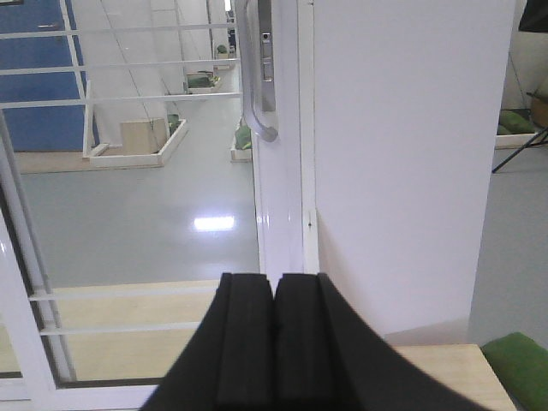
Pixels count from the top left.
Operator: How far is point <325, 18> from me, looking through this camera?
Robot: 794 millimetres.
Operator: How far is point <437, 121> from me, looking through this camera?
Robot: 876 millimetres.
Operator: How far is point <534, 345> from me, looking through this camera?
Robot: 1535 millimetres.
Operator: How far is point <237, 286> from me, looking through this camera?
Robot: 100 millimetres.
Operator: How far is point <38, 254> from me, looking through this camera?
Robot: 988 millimetres.
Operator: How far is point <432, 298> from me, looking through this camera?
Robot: 1051 millimetres.
